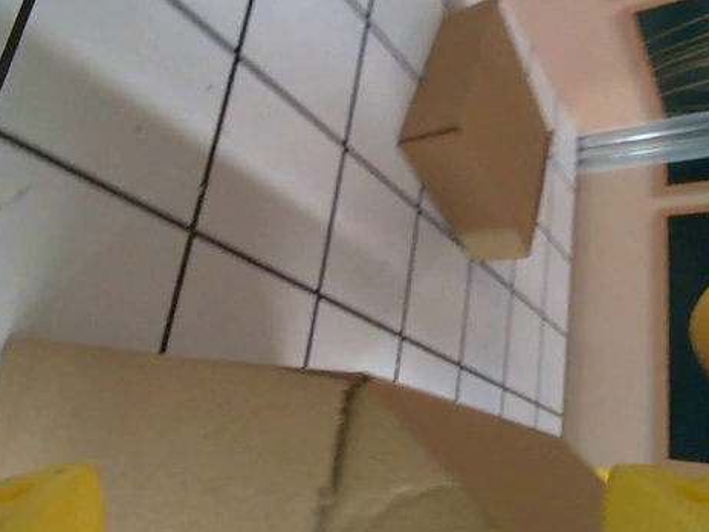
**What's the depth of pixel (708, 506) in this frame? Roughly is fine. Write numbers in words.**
seven centimetres

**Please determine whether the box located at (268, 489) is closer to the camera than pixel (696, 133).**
yes

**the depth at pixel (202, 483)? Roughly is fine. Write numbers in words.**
fourteen centimetres

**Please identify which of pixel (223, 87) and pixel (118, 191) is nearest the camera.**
pixel (118, 191)

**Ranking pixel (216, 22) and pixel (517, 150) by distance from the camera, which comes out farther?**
pixel (517, 150)

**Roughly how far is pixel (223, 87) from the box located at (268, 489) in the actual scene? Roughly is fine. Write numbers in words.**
twenty-three centimetres

